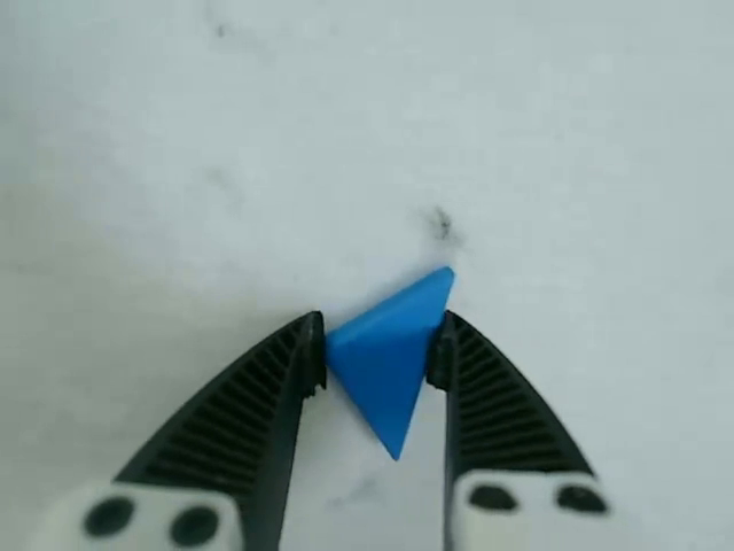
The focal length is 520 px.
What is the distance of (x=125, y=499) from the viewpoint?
0.078m

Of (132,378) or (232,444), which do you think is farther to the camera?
(132,378)

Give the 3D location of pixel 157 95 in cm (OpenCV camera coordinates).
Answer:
(-4.4, -3.8, 11.5)

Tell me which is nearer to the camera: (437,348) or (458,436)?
(458,436)

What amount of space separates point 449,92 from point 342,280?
5.1cm

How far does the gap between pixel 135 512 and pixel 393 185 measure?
0.274 feet

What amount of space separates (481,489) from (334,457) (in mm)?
66

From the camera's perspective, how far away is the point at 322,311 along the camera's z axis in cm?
13.1

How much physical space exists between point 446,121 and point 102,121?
0.077 meters

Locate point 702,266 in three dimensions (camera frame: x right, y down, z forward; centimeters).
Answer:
(8.9, 0.0, 13.6)

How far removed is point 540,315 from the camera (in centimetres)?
13.7

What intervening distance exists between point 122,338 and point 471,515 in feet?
0.309

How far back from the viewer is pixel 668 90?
0.406 ft

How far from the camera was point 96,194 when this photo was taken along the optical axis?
12.0cm

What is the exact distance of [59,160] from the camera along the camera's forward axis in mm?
117

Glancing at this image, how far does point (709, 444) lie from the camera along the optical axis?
0.496 ft

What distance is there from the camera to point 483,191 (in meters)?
0.126

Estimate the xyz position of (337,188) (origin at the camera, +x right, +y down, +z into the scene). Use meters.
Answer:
(-0.005, -0.019, 0.123)

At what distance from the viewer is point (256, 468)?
0.088 meters
